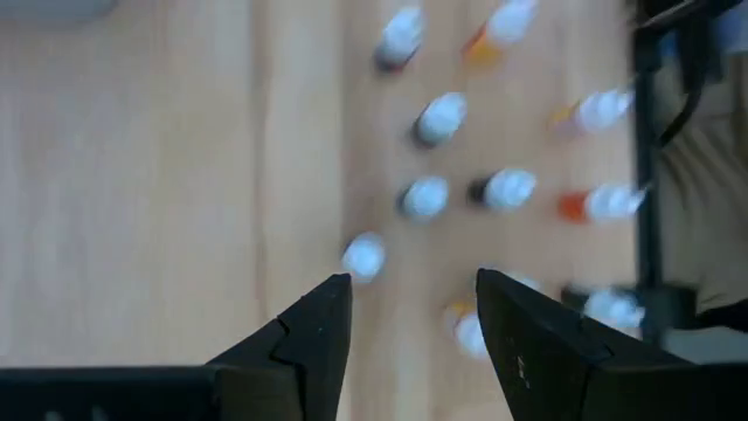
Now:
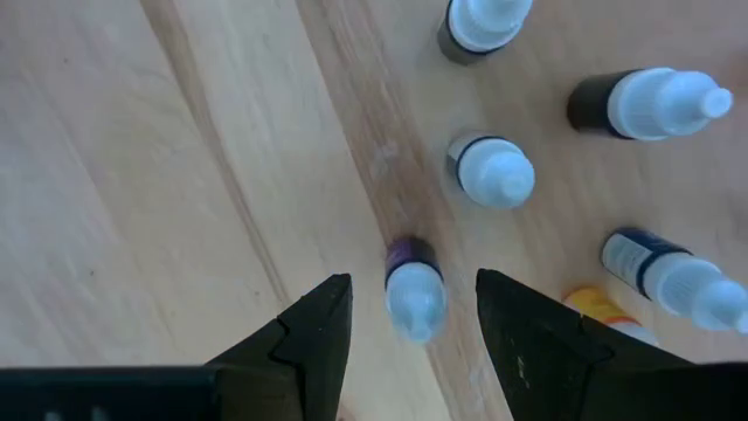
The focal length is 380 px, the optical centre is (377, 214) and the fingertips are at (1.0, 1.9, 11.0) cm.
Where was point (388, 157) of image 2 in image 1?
[360, 189]
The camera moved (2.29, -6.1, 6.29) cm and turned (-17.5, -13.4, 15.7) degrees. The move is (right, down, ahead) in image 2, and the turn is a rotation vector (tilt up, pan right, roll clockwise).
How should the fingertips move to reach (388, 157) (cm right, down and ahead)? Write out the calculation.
In image 1: (360, 189)
Lens distortion: small
Without the rotation = (360, 189) rotated by (17.5, 13.4, -15.7) degrees = (428, 59)
Shift in y = 59 - 157 = -98 px
Pixels from centre = 59 - 214 = -155 px
Depth = (focal length × move down - pixels from centre × move ahead) / shift = (380 × (-6.1) - (-155) × 6.29) / (-98) = (-2318 - (-974.95)) / (-98) = -1343.05 / (-98) = 13.7 cm
Right of the camera = (x - centre x) × depth / focal length = (388 - 377) × 13.7 / 380 = 0.4 cm
Down from the camera = (y - centre y) × depth / focal length = (157 - 214) × 13.7 / 380 = -2.1 cm
Offset = (right, down, depth) - fingertips = (0.4, -2.1, 13.7) - (1.0, 1.9, 11.0) = (-0.6, -4.0, 2.7) cm
Between the fingers? no
